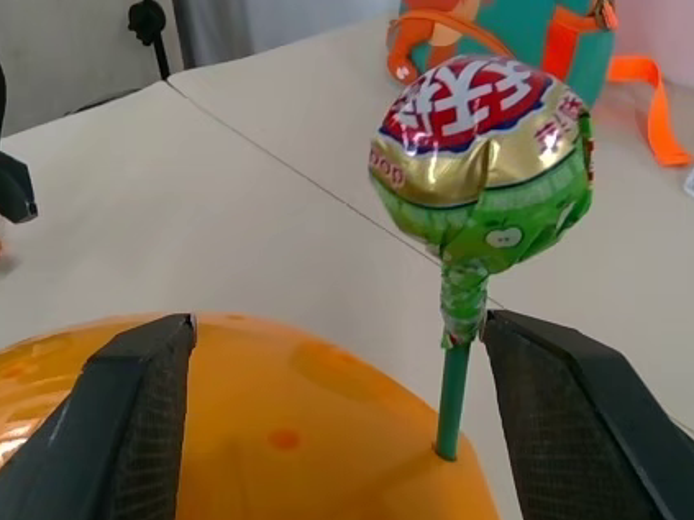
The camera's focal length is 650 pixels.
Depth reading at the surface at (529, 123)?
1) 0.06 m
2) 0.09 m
2

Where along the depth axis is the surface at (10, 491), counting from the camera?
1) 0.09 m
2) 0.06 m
2

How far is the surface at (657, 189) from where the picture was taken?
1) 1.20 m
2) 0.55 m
2

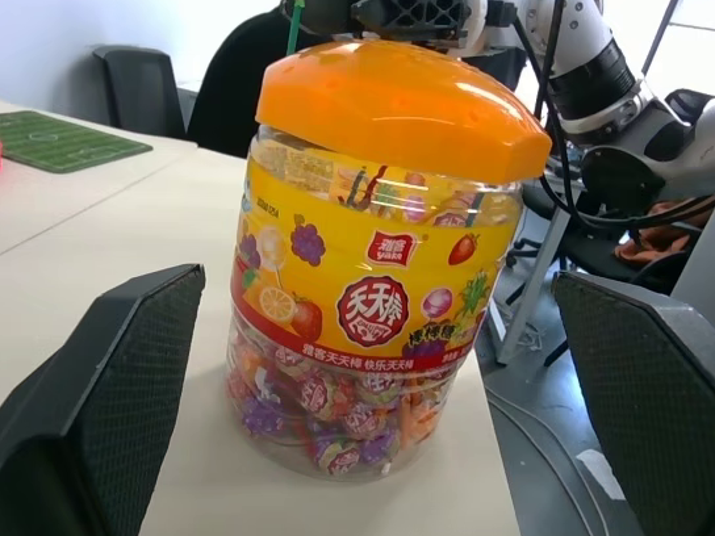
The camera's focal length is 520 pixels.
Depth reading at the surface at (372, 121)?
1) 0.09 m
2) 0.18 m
2

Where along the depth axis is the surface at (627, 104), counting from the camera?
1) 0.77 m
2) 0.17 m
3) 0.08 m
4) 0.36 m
4

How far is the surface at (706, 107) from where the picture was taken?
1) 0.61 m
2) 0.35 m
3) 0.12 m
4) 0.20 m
2

